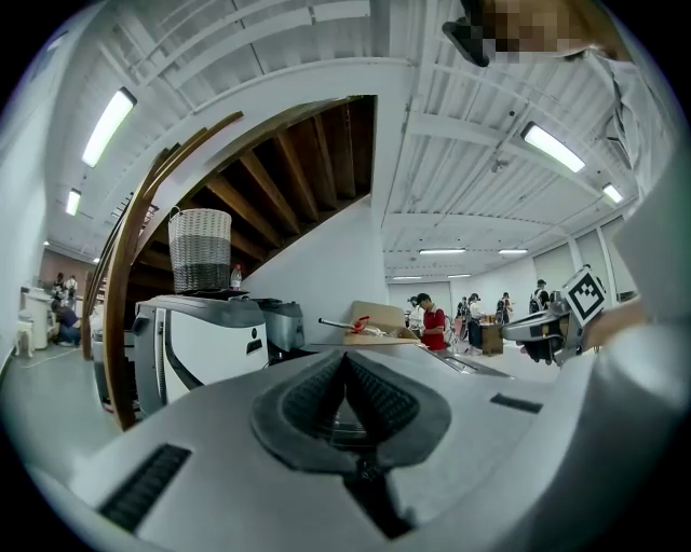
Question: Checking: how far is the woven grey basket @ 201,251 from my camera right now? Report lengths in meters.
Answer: About 0.664 meters

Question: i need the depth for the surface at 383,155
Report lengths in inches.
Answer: About 51.6 inches

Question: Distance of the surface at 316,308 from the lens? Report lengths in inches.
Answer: About 72.2 inches

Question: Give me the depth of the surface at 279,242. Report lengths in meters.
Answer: About 1.850 meters

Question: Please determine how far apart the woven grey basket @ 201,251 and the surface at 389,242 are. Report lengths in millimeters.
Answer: About 3693 millimeters

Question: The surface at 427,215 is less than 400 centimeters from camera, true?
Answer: Yes

